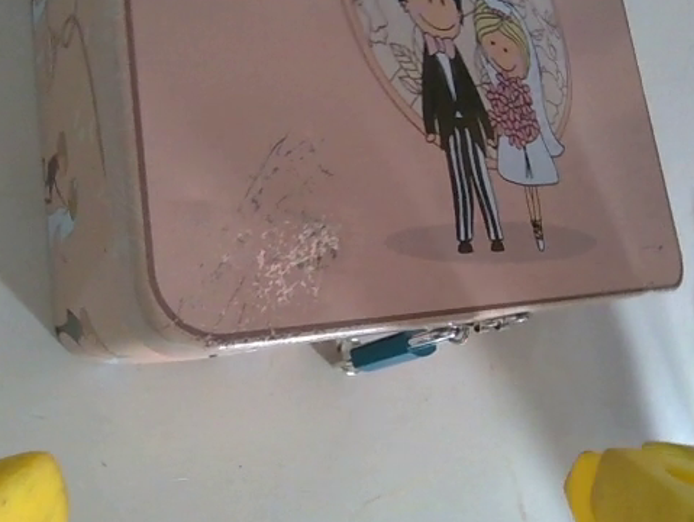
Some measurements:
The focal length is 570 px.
Measured from the camera, the closer of the surface at x=486, y=338 and the pink picture tin at x=289, y=110 is the pink picture tin at x=289, y=110.
From the viewpoint of this photo, the surface at x=531, y=264 is 19.4 cm away.
The camera sees the surface at x=244, y=316 at a depth of 12.7 cm.
